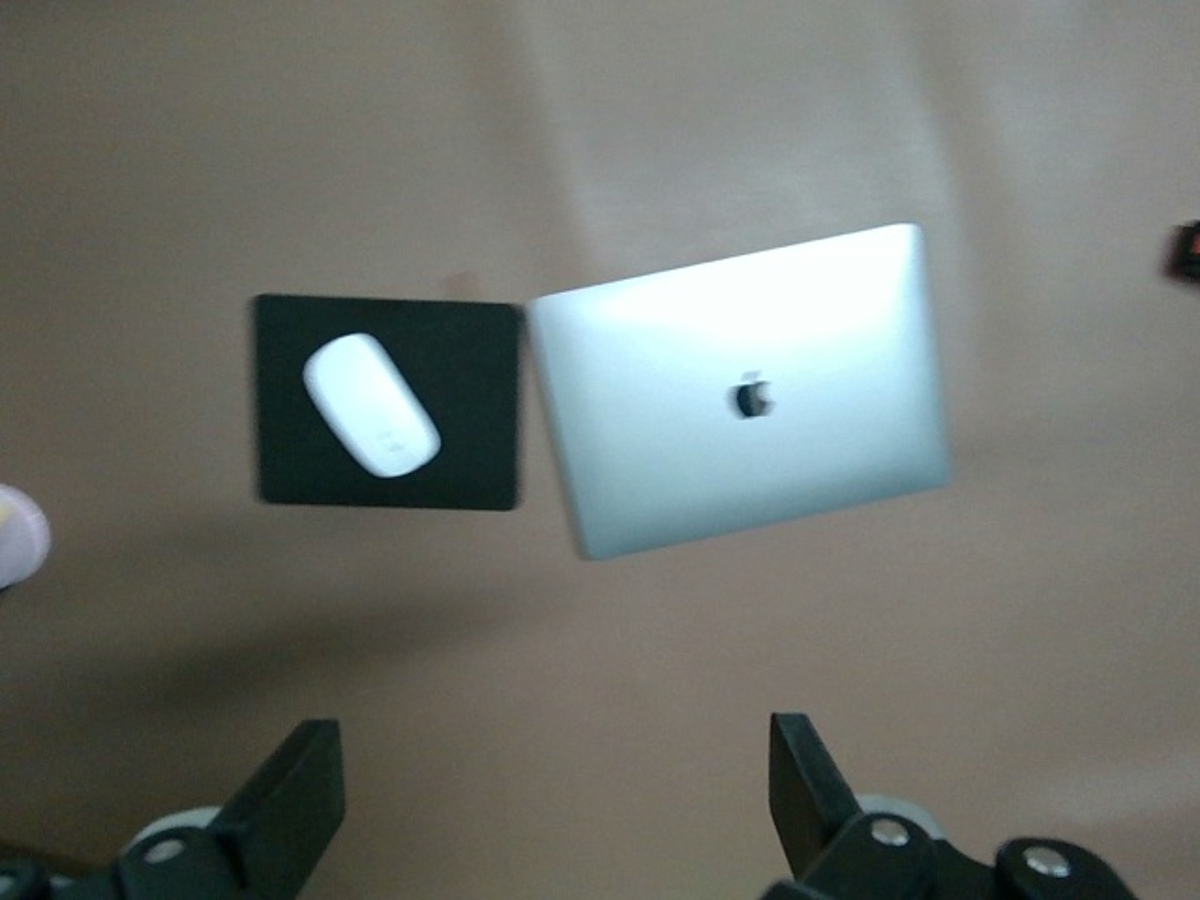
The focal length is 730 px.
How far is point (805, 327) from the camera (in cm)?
56.2
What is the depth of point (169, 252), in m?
0.534
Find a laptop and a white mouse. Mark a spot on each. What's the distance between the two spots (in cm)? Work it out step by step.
Laptop: pixel (741, 389), depth ≈ 56.6 cm
White mouse: pixel (370, 402), depth ≈ 53.7 cm
Difference across the image ≈ 28.0 cm
Depth difference = 56.6 - 53.7 = 2.9 cm
Total distance = sqrt(difference across the image^2 + depth difference^2) = sqrt(28.0^2 + 2.9^2) = 28.1 cm
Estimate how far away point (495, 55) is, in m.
0.525
